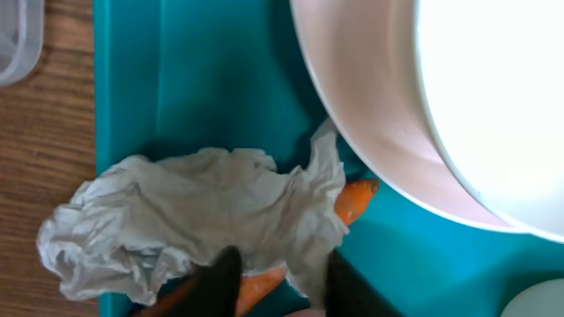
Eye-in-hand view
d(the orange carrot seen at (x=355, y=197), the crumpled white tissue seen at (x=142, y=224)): 7.7cm
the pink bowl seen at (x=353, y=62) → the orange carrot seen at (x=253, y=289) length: 8.9cm
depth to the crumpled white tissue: 9.8cm
